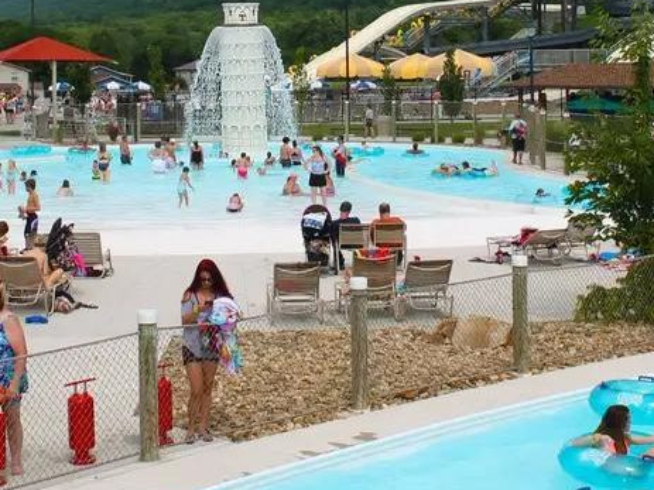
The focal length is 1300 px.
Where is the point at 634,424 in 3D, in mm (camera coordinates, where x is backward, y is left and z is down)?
(-9534, -2260, 1316)

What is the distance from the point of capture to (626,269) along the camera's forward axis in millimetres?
12828

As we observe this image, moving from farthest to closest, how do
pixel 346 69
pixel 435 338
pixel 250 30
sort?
1. pixel 346 69
2. pixel 250 30
3. pixel 435 338

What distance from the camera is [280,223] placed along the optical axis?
2185cm

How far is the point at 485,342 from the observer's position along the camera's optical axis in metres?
11.9

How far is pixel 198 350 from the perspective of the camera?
8.66 metres

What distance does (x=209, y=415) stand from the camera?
9169 millimetres

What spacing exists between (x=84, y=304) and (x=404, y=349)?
3.79 m

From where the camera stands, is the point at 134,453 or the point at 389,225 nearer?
the point at 134,453

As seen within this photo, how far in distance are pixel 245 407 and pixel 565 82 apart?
114 ft

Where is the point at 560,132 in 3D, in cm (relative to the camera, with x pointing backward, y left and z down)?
(-3777, -681, -330)

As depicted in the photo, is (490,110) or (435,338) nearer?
(435,338)

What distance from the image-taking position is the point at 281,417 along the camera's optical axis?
9.42m

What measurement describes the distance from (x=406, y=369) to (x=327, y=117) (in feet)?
146

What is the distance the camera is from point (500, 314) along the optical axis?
12.4 meters

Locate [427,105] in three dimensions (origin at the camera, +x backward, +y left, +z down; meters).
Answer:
(-56.69, -4.40, -6.13)

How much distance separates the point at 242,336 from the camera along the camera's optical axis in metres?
12.1

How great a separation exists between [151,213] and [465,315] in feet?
43.2

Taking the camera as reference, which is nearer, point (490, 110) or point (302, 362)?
point (302, 362)

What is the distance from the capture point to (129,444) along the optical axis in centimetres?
869

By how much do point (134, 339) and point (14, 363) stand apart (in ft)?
12.9

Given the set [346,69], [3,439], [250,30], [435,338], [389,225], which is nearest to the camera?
[3,439]

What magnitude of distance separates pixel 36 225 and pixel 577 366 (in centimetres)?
893
